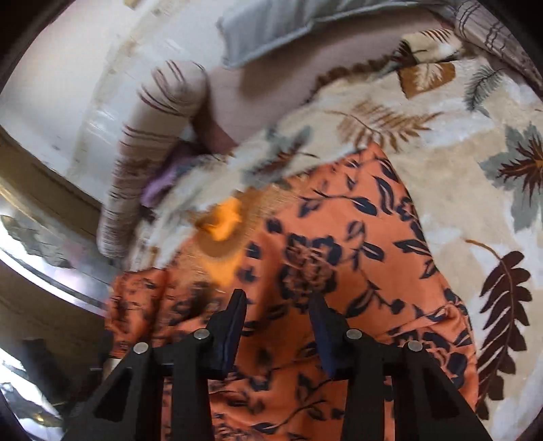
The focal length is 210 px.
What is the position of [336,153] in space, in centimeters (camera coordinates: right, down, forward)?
(8.3, -11.4, 25.5)

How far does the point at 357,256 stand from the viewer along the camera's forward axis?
0.530 ft

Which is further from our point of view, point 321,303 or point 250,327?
point 250,327

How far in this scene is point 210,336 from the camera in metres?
0.079

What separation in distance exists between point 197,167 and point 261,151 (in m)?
0.211

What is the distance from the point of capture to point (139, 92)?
0.869 feet

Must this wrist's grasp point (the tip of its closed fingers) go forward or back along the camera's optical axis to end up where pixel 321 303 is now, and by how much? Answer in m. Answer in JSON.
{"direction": "back", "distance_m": 0.031}

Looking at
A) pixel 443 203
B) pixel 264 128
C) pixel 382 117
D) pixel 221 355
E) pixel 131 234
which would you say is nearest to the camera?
pixel 221 355

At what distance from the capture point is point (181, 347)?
68mm

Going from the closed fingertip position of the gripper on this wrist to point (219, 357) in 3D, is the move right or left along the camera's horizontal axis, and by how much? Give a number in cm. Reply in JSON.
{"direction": "left", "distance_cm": 2.3}

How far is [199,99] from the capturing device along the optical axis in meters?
0.352

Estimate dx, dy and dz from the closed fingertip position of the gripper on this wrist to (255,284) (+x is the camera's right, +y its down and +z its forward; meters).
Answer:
(-0.021, 0.009, 0.071)

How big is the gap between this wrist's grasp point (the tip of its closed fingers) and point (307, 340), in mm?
66

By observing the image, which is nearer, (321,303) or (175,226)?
(321,303)

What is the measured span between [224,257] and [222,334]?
206 mm

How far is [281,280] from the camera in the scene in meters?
0.194

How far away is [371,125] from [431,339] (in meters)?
0.268

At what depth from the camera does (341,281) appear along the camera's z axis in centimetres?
16.2

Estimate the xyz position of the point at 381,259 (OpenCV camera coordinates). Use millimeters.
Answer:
(84, 17, 149)

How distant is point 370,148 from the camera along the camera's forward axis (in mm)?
191

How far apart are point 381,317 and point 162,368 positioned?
0.141 meters

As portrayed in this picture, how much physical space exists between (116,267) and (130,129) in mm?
916

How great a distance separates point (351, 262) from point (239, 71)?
45.0 centimetres

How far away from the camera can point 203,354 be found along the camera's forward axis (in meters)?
0.071

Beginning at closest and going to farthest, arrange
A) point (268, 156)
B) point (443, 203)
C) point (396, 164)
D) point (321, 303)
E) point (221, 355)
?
point (221, 355) < point (321, 303) < point (443, 203) < point (396, 164) < point (268, 156)

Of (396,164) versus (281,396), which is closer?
(281,396)

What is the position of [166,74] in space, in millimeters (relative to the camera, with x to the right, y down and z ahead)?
(-218, -328, 276)
